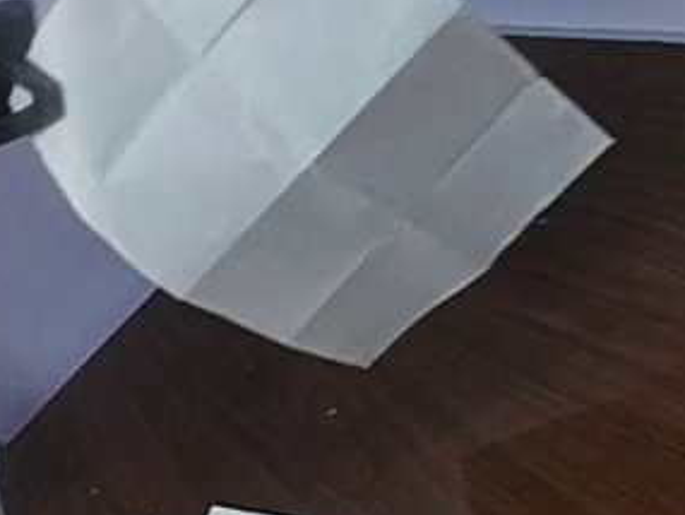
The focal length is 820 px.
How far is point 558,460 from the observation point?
418mm

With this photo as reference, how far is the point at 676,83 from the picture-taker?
59.1 centimetres

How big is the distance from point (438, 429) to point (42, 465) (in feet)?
1.455

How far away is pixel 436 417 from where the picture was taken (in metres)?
0.497

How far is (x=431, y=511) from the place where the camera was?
1.468 ft

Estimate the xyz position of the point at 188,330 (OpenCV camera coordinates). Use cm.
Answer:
(-14.4, 6.9, 75.8)

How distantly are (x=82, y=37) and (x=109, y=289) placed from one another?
586mm

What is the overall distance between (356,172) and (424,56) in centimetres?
5.5

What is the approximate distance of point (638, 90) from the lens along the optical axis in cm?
61.3

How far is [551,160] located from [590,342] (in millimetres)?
151

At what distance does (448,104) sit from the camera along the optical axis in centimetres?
33.0

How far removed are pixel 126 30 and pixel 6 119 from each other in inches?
3.03

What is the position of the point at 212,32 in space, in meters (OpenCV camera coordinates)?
(-0.055, -0.089, 0.321)

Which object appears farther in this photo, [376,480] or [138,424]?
[138,424]

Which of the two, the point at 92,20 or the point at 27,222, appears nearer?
the point at 92,20

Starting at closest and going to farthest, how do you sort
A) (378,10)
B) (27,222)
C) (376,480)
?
(378,10)
(376,480)
(27,222)

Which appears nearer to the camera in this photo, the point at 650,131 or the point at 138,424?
the point at 650,131

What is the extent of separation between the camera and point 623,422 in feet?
1.348

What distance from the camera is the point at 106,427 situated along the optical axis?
72.1cm

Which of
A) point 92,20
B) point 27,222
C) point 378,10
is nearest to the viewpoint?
point 378,10

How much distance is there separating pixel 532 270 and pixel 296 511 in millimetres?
223

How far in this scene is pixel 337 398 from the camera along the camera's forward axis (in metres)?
0.565

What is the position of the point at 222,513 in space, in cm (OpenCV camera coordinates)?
(-8.7, 17.5, 54.4)
